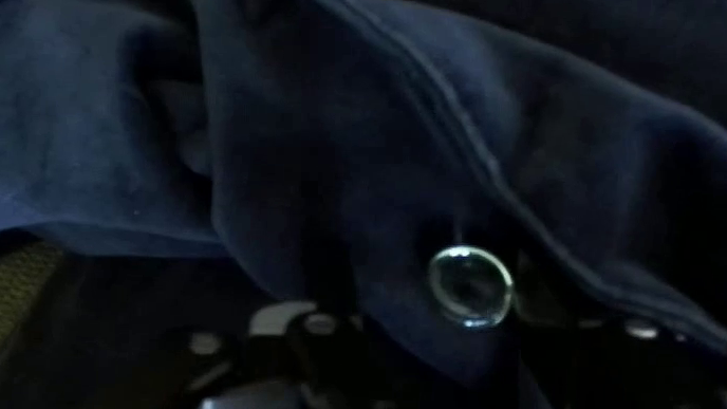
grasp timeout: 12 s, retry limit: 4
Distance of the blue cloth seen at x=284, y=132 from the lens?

6.5 in

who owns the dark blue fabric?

I can't tell who owns it from the photo.

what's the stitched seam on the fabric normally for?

A stitched seam normally holds pieces of fabric together or finishes an edge.

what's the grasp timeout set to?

12 s

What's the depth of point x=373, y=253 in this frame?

6.5 in

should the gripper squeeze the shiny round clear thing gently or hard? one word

Gently

